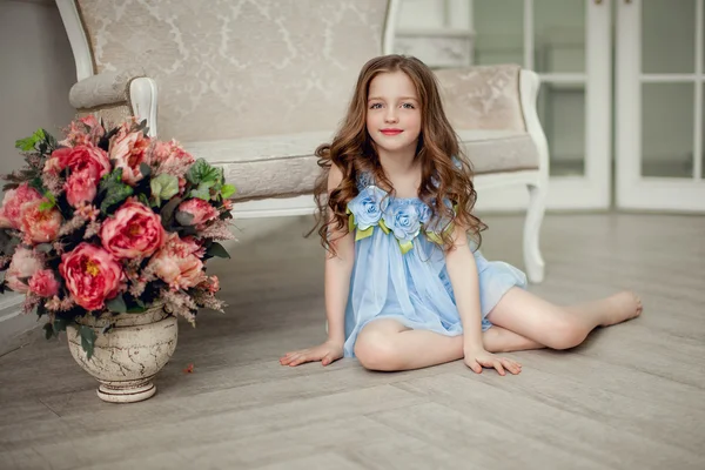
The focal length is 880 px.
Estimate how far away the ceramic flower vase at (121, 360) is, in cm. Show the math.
Edge pixels: (67, 344), (177, 344)
Physical size ≈ 20.9 cm
Size in the image = 177 - 67 = 110 px
Distance from the camera = focal length * physical size / size in the image = 880 * 20.9 / 110 = 167.2 cm
